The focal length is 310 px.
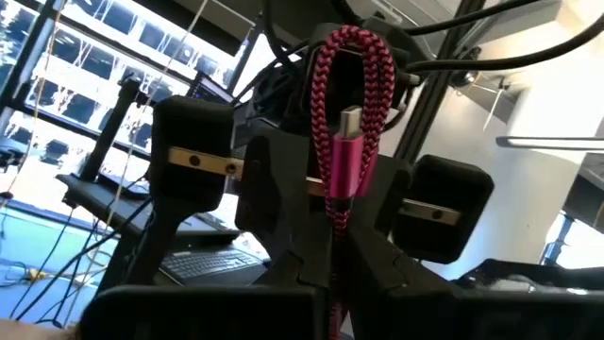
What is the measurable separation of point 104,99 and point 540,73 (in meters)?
4.15

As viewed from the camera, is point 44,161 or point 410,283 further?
point 44,161

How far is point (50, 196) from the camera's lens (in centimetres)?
254.2

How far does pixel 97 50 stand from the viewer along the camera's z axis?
9.099 ft

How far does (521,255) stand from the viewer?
2.99m

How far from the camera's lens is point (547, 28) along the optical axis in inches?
89.41

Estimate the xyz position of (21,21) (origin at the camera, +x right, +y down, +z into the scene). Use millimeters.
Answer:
(-2438, -1303, 2606)

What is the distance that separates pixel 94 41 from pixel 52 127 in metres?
0.87

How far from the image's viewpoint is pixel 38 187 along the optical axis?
2.52 meters

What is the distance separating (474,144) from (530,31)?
3.483ft

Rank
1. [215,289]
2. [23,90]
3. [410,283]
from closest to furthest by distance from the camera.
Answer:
[215,289] < [410,283] < [23,90]

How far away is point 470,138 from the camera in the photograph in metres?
3.02

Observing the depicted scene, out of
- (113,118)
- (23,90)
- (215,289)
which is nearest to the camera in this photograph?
(215,289)

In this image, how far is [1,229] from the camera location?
2.09 metres

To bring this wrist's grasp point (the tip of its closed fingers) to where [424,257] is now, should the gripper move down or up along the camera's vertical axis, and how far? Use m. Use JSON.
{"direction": "down", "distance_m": 0.033}

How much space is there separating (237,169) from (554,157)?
385.4cm

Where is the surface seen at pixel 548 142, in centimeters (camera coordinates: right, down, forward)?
(216.8, -27.4, 268.6)

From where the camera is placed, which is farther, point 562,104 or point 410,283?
point 562,104

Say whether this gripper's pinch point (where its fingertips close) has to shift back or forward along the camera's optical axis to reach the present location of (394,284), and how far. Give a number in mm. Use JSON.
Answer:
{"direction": "back", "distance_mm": 50}

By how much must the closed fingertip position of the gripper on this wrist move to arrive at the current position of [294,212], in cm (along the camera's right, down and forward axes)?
(-1.4, -0.3, 1.5)

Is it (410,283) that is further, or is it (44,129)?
(44,129)

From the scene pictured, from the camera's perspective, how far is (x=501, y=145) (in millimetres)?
3028

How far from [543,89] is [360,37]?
3.66 meters

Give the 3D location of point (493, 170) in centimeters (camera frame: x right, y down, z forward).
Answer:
(187.6, -2.5, 302.3)

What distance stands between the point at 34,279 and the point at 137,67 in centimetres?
193.7

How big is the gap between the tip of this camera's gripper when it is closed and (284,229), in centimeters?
2.2

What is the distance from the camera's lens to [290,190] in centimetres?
13.6
